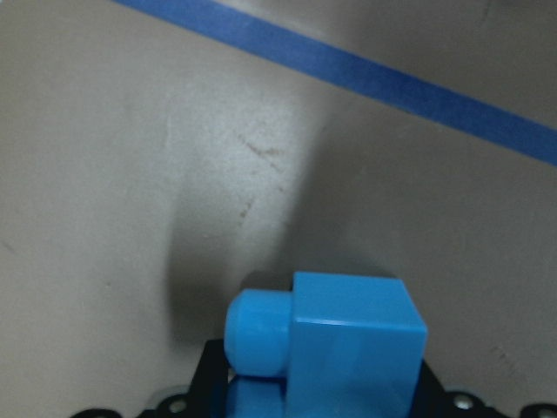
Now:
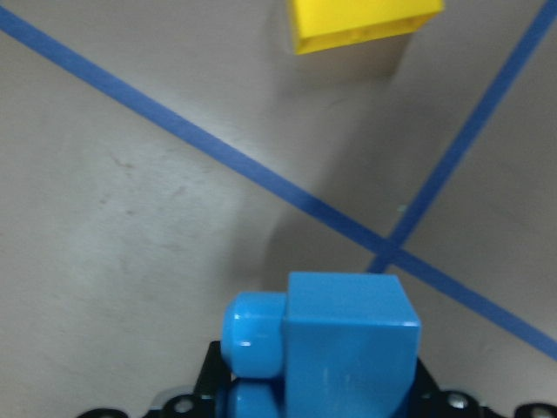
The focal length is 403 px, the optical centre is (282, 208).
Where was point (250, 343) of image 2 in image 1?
moved
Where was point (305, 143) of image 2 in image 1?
out of view
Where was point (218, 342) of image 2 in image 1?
moved
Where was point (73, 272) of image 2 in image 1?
hidden
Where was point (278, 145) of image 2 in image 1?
out of view
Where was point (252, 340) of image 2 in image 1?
moved
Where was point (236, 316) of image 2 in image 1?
moved
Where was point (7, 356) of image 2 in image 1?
out of view
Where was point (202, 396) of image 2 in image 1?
on the gripper
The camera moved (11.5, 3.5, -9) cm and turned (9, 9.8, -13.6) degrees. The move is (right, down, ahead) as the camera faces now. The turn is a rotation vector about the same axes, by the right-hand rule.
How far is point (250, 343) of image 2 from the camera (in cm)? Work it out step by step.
In image 1: it moved, so can't triangulate
Depth ≈ 11.5 cm
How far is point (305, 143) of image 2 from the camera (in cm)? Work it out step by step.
In image 1: out of view, so can't triangulate
Depth ≈ 22.7 cm
